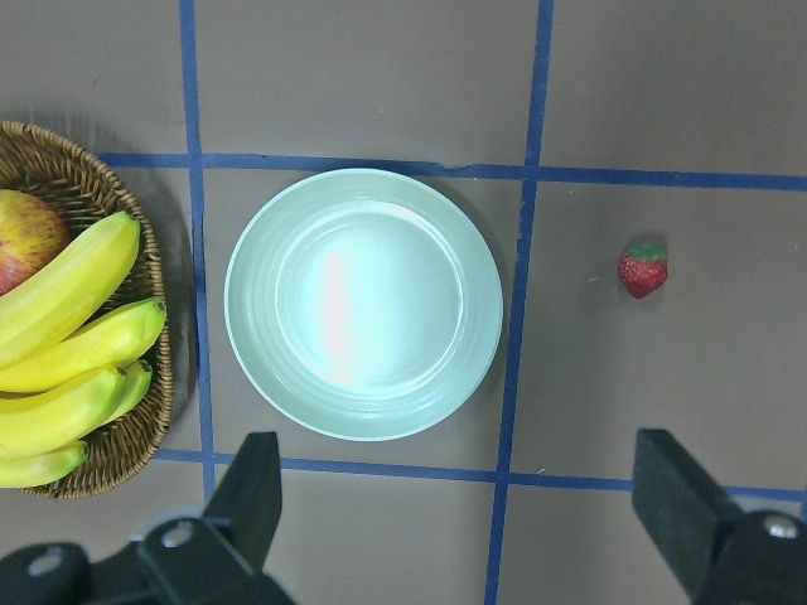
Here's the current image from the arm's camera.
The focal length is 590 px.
Q: Suppose the image were accidentally flipped left-to-right. On which side of centre would the strawberry located at (643, 265) then be, right or left?
(A) right (B) left
A: B
Q: If the strawberry located at (643, 265) were pushed to the right in the image, would it end up nearer the photo's centre?
(A) yes (B) no
A: B
